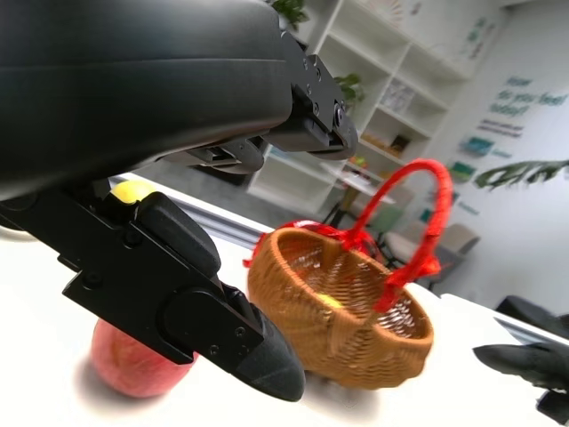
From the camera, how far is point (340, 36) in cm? 330 centimeters
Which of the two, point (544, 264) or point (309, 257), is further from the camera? point (544, 264)
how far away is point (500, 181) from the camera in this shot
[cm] 184 centimeters
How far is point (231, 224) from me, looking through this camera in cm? 56 centimeters
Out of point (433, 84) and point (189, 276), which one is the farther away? point (433, 84)
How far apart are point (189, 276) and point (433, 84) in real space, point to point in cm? 420 centimeters
